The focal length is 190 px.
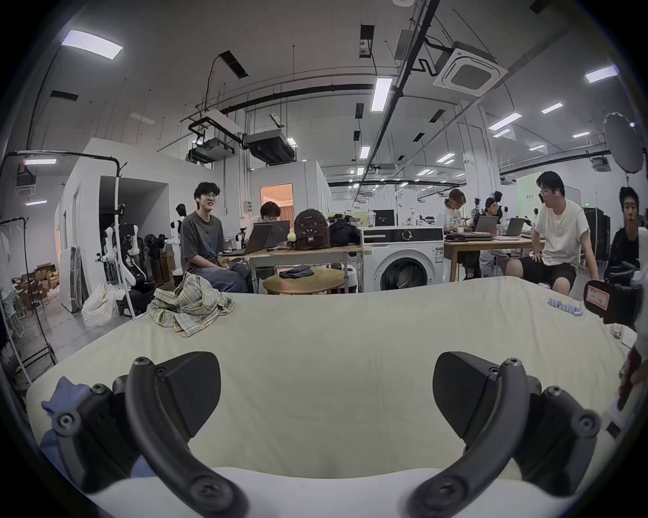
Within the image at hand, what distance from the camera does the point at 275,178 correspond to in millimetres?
5823

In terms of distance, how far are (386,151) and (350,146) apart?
5.327 ft

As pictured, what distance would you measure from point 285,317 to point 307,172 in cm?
598.3

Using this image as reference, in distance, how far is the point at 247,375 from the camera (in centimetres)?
34.9

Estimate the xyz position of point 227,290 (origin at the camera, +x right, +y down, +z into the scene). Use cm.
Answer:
(-71.1, 23.0, 128.6)

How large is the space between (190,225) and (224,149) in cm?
467.7

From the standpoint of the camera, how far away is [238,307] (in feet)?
2.443

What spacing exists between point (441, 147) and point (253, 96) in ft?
22.227

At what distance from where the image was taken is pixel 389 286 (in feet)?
4.203

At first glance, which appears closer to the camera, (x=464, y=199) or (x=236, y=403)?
(x=236, y=403)

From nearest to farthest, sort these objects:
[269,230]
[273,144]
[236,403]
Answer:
1. [236,403]
2. [269,230]
3. [273,144]

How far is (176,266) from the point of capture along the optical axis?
11.708 ft

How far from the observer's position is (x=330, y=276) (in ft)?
5.562

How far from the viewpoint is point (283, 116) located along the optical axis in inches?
201.27

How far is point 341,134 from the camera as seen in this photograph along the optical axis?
20.125 ft

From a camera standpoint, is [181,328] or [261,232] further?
[261,232]

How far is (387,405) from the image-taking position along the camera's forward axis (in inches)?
10.08

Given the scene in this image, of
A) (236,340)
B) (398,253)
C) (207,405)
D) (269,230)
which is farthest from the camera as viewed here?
(269,230)

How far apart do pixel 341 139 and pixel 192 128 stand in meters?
5.108

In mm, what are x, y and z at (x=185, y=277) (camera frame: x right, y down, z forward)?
(-520, 68, 598)

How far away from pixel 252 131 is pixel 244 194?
212.8cm

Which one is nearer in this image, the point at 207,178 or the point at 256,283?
the point at 256,283

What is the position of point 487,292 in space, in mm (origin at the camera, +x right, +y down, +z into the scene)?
(726, 146, 648)
